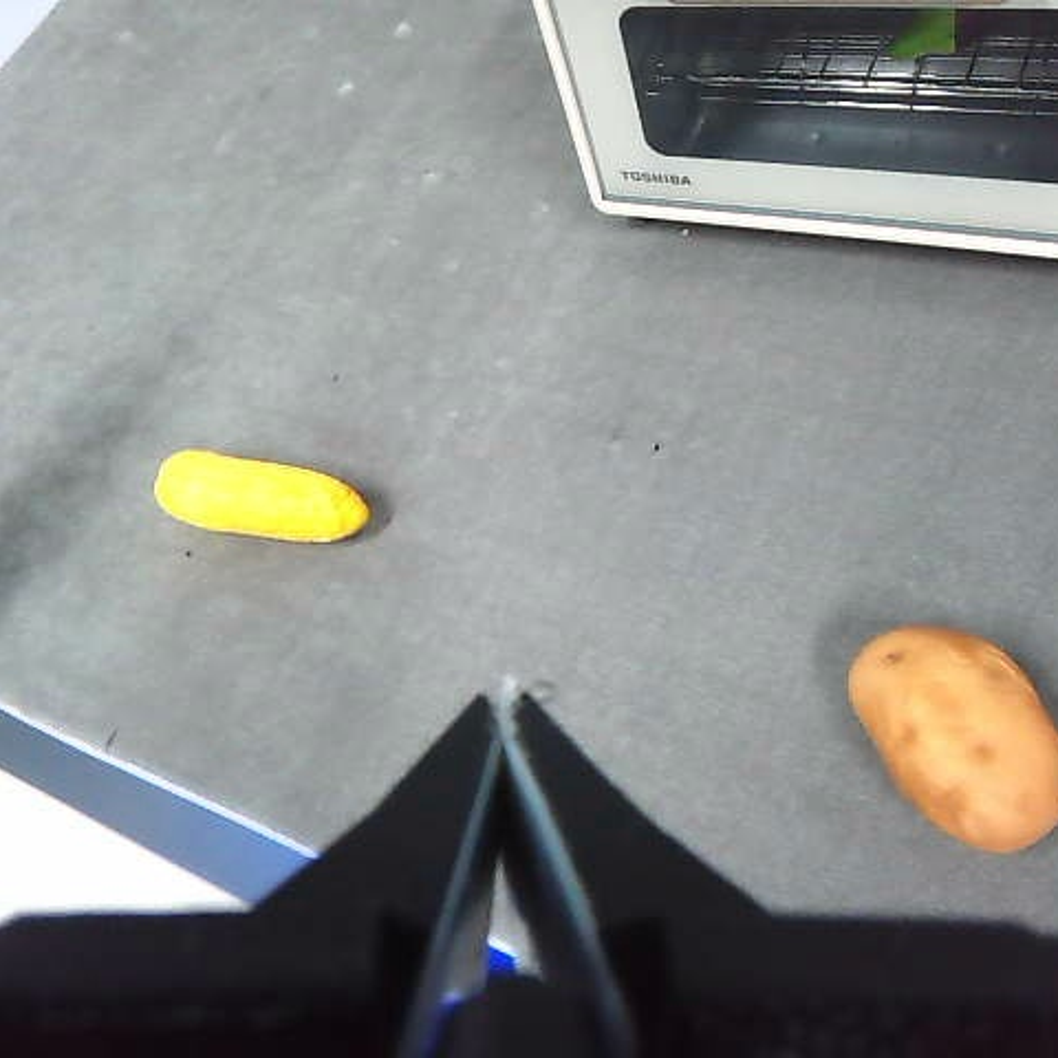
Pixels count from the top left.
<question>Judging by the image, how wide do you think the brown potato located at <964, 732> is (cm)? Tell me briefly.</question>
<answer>For the brown potato located at <964, 732>, the width is 6.1cm.</answer>
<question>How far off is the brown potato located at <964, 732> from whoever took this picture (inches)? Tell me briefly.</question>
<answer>The brown potato located at <964, 732> appears at a camera distance of 14.2in.</answer>
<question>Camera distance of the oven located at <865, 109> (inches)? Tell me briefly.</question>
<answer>Seen from the camera, the oven located at <865, 109> lies at a depth of 20.4in.</answer>
